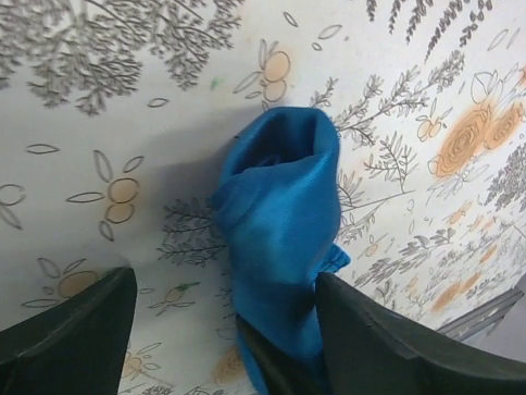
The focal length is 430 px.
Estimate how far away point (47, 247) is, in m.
0.126
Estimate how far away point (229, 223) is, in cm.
13.5
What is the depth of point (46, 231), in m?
0.122
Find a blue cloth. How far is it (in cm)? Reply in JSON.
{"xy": [275, 204], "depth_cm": 12.8}
